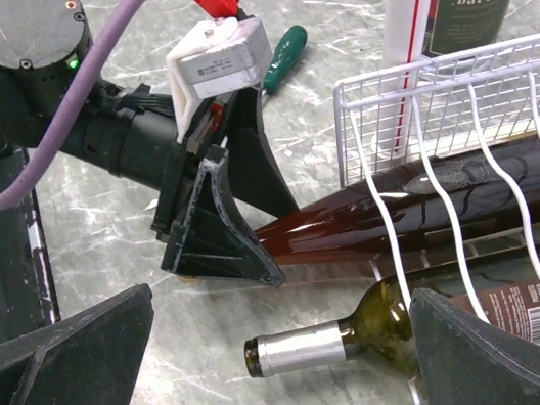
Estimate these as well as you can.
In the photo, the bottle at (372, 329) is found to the right of the gripper.
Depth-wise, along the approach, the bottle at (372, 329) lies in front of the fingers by 0.07 m.
